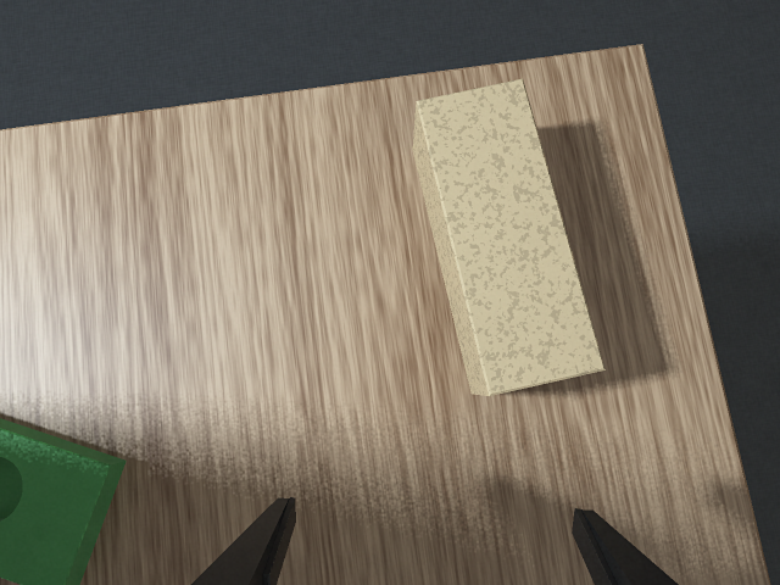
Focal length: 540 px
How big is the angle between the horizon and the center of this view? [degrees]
Approximately 81 degrees
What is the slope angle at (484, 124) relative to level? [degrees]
Approximately 0 degrees
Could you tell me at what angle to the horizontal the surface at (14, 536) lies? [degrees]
Approximately 0 degrees
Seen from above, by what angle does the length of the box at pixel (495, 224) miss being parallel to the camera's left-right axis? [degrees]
Approximately 78 degrees
